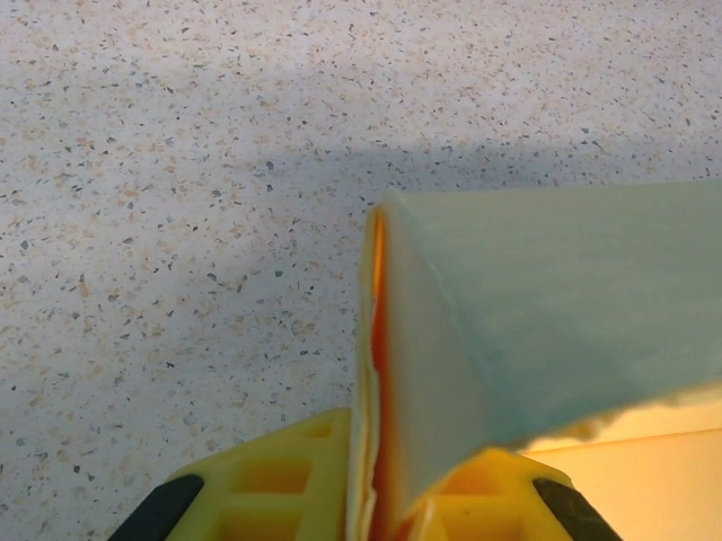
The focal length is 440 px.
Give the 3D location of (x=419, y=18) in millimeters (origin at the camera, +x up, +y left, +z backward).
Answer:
(145, -34, -251)

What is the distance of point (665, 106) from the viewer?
0.840ft

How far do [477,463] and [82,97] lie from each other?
21.8cm

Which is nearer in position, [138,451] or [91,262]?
[138,451]

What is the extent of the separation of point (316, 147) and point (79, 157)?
10.0cm

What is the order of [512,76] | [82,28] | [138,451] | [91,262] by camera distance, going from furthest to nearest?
[512,76]
[82,28]
[91,262]
[138,451]

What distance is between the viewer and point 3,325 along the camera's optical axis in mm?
152

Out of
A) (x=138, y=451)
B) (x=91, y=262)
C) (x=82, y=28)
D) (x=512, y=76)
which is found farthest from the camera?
(x=512, y=76)

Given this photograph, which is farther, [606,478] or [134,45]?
[134,45]

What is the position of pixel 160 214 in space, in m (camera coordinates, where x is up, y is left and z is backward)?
(0.022, 0.081, -0.178)

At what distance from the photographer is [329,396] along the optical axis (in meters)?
0.160

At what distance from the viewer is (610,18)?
0.927ft

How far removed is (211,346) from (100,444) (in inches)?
1.81

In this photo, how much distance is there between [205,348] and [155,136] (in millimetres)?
99

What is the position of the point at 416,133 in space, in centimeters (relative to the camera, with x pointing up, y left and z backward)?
(6.7, -2.8, -21.6)

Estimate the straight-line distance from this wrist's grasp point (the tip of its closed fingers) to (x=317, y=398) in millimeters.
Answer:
70

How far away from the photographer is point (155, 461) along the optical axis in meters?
0.143

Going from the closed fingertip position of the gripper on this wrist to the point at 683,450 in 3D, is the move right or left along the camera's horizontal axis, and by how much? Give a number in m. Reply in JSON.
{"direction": "right", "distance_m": 0.110}

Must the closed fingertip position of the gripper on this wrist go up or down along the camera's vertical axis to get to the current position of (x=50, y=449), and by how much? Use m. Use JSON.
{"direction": "down", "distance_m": 0.023}

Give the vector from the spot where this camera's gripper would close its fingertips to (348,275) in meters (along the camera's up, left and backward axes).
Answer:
(0.032, 0.007, -0.087)

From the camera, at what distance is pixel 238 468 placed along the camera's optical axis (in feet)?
0.216

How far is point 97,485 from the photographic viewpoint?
13.8 centimetres

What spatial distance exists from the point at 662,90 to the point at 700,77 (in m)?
0.035

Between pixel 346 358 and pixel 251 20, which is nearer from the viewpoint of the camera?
pixel 346 358

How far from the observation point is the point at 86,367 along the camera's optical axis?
15.1 cm

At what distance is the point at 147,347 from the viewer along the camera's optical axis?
157mm

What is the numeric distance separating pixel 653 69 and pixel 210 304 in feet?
0.963
